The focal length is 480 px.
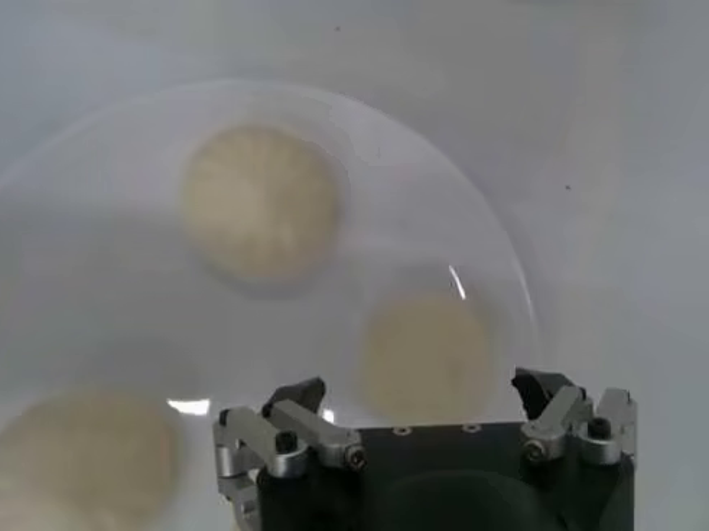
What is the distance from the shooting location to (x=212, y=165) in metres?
0.272

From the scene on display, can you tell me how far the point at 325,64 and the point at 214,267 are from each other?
14.3cm

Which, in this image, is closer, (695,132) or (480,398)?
(480,398)

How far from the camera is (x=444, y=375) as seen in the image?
0.958 ft

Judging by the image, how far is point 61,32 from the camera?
27.1 cm

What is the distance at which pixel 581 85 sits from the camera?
338 millimetres

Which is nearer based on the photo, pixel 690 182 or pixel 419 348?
pixel 419 348

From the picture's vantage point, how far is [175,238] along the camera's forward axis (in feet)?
0.878

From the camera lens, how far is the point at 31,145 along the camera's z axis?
10.33 inches

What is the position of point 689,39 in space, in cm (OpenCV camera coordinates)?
(27.2, -18.3, 36.3)

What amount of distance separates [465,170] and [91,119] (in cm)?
22.0

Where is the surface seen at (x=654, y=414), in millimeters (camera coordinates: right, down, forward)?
(220, 109, 326)

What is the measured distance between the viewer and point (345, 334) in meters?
0.283

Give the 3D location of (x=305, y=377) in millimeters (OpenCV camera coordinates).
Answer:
(-28, 64, 276)

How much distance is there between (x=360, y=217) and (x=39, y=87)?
0.183 meters

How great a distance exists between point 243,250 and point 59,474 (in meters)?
0.143

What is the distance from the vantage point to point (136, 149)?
0.866 feet

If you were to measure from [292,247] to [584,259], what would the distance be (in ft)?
0.668

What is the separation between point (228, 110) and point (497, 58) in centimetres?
18.6

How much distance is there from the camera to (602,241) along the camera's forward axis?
32.9 cm
